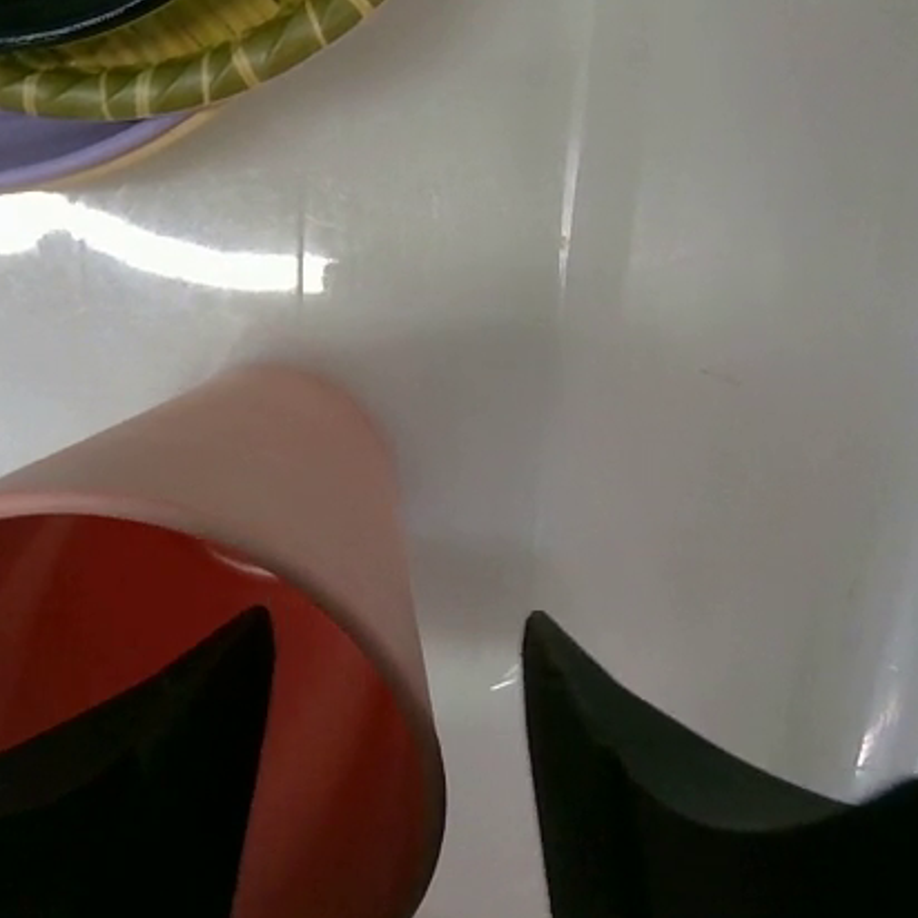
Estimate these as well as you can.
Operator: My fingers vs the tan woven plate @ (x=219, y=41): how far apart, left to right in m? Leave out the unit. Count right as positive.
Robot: -0.034
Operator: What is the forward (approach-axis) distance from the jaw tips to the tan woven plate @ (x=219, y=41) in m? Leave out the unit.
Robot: 0.090
